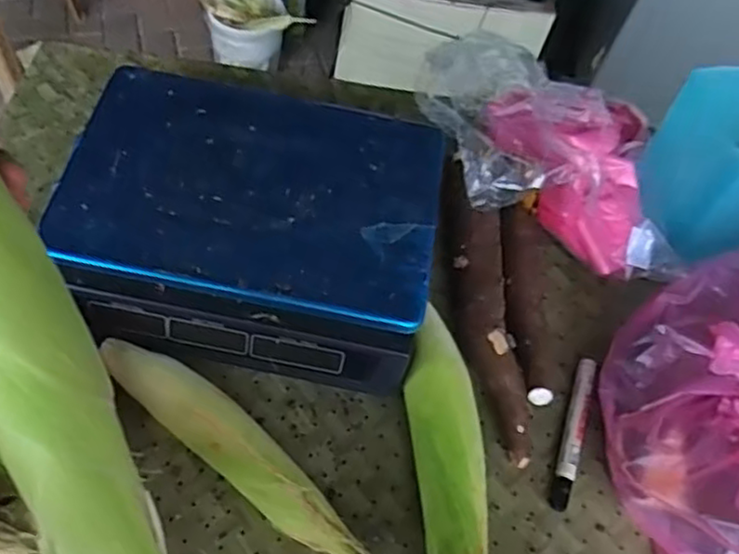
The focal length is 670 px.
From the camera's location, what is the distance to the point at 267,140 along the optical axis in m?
0.613

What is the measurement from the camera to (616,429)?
1.819ft

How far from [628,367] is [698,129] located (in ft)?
0.746

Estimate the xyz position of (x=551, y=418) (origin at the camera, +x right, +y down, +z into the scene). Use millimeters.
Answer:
(160, 127, 608)

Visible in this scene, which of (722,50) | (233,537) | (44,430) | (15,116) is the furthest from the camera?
(722,50)

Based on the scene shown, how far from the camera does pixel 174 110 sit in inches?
24.48

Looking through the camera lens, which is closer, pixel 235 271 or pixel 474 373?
pixel 235 271

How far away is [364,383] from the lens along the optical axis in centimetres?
56.1

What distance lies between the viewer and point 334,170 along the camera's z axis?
1.979 feet

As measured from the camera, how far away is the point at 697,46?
1683 millimetres

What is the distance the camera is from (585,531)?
1.833ft

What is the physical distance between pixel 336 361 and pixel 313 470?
95 mm

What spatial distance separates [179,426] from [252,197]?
202 mm

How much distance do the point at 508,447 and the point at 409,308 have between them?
154mm

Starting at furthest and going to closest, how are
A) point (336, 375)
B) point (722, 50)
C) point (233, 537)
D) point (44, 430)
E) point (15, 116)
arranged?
point (722, 50) > point (15, 116) > point (336, 375) > point (233, 537) > point (44, 430)

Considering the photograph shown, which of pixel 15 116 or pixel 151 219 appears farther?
pixel 15 116

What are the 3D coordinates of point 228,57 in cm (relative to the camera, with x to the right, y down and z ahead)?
(-38.6, -59.2, 184.7)

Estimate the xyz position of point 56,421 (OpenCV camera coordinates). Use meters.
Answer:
(-0.114, 0.052, 0.228)

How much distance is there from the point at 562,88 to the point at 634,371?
13.03 inches

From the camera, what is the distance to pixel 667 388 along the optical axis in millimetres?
566

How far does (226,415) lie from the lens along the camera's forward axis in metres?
0.503

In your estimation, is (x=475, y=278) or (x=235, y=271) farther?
(x=475, y=278)

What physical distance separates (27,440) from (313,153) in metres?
0.427
